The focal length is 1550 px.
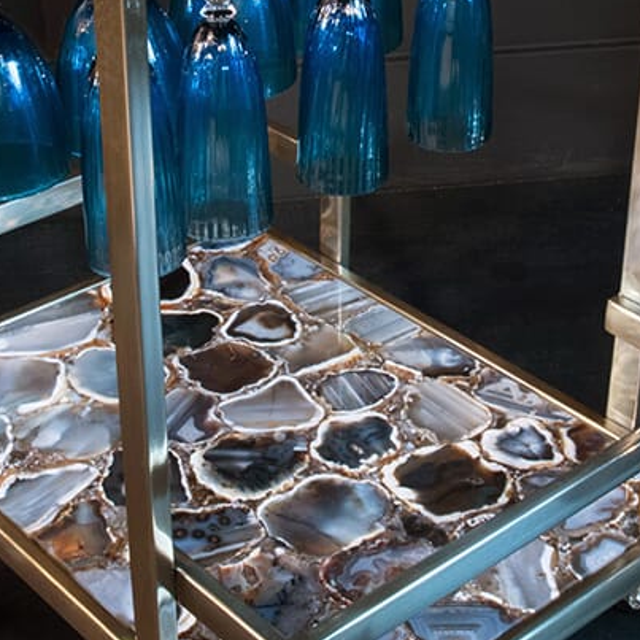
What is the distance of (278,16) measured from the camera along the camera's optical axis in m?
1.25

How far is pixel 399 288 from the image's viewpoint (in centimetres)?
199

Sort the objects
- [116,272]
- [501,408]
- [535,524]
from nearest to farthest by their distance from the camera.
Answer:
[116,272]
[535,524]
[501,408]

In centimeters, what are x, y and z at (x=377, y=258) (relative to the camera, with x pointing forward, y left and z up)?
(205, -8, 8)

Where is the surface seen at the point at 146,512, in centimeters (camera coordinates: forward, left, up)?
(106, 12, -13)

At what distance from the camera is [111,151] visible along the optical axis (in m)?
0.91

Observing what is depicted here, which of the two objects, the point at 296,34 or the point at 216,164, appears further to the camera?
the point at 296,34

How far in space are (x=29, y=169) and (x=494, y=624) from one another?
0.51m

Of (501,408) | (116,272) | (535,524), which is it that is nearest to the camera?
(116,272)

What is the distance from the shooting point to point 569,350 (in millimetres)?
1863

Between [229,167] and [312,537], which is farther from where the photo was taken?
[312,537]

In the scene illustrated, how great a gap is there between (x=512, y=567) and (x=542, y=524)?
0.17 m

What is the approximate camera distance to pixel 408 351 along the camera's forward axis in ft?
4.95

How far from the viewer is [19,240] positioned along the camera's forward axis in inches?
82.1

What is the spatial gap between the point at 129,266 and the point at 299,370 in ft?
1.84

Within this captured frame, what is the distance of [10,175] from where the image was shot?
44.0 inches

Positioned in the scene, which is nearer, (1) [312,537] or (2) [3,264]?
(1) [312,537]

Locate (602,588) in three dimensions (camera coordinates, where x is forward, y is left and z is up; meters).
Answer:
(1.25, -0.22, -0.21)

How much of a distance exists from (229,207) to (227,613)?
0.28 m

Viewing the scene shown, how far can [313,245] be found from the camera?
2.06 meters

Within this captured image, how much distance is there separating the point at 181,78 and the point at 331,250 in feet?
2.16

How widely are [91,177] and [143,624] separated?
32cm

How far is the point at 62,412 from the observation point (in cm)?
145
